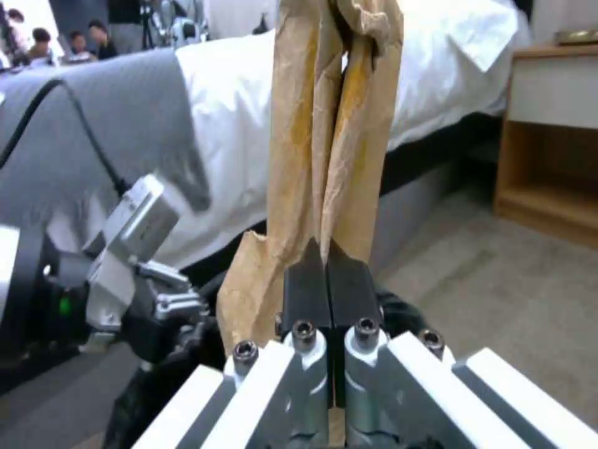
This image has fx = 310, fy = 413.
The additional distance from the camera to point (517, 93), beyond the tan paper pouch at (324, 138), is 86.3 centimetres.
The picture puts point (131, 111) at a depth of 49.6 centimetres.
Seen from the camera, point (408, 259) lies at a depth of 100.8 centimetres.
